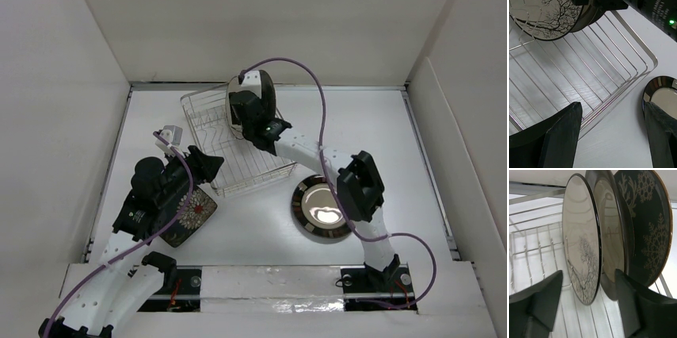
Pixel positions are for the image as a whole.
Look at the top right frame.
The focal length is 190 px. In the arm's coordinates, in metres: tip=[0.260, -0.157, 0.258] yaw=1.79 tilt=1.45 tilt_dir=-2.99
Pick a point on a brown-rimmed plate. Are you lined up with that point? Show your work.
Brown-rimmed plate: pixel (674, 103)
Spot straight below the gripper: (551, 156)
Error right in the image ≈ 0.315 m
Error up in the image ≈ 0.168 m
Image right, in the arm's axes = (cos(yaw), sin(yaw)) = (cos(1.79), sin(1.79)) = (-0.217, 0.976)
Image up, in the arm's axes = (-sin(yaw), cos(yaw)) = (-0.976, -0.217)
Move = error right * image right + error up * image up = 0.315 * (-0.217, 0.976) + 0.168 * (-0.976, -0.217) = (-0.232, 0.271) m
Goal = tip + move = (0.260, -0.157) + (-0.232, 0.271) = (0.028, 0.114) m
Distance to move = sqrt((-0.232)^2 + 0.271^2) = 0.357 m
Lined up (within 0.02 m)? 0.357 >= 0.02, so no
